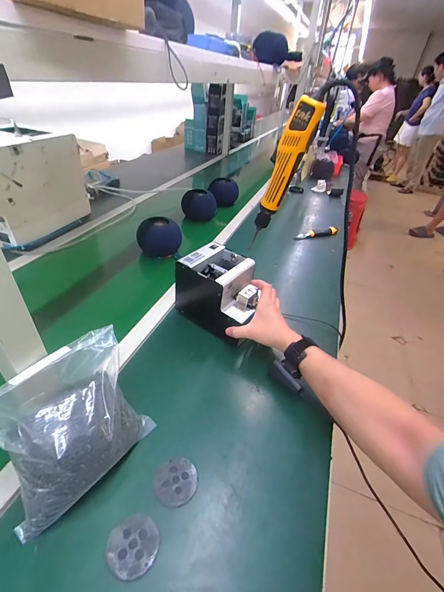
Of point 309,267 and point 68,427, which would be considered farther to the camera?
point 309,267

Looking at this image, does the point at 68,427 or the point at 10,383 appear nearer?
the point at 10,383

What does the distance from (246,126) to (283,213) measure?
157.9 cm

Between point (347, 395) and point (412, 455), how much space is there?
0.097m

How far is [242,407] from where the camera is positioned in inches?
19.86

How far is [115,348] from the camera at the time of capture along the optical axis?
0.423 m

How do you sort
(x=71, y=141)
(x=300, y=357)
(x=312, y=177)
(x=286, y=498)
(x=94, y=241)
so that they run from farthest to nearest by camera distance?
(x=312, y=177) → (x=94, y=241) → (x=71, y=141) → (x=300, y=357) → (x=286, y=498)

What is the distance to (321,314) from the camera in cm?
115.0

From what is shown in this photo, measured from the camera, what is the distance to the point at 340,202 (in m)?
1.400

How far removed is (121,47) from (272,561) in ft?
2.284

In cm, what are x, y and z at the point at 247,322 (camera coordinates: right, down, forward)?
(5.1, 5.2, 56.9)

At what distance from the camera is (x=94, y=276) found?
3.617 ft

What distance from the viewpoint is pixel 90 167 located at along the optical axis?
2.458m

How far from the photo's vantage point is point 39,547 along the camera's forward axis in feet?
1.127

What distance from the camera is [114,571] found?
1.080 ft

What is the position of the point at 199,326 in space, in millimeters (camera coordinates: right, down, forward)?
(-50, 68, 630)

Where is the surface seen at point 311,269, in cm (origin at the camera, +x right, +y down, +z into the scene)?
(35.6, -10.5, 113.9)

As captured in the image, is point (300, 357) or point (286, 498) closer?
point (286, 498)

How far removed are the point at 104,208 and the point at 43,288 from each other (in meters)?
0.396

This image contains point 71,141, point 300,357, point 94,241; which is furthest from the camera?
point 94,241

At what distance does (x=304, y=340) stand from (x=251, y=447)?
197 millimetres

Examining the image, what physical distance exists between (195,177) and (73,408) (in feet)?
6.586

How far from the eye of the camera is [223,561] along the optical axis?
1.134 feet
